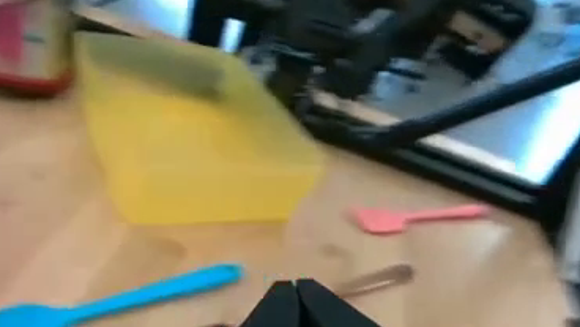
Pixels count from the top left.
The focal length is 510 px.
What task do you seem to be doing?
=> Probably picking up utensils from the table
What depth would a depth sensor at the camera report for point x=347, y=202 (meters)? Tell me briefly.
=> 0.548m or so.
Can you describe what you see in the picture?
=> A blurry view of a wooden table holding a yellow bin, a blue utensil, a small pinkish-red spatula and a brownish handle, with dark equipment in the background.
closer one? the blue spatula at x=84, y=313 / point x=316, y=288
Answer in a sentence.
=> It looks like point x=316, y=288 is nearer.
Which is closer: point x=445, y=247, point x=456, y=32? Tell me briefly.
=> Point x=456, y=32, I think.
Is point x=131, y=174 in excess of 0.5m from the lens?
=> no
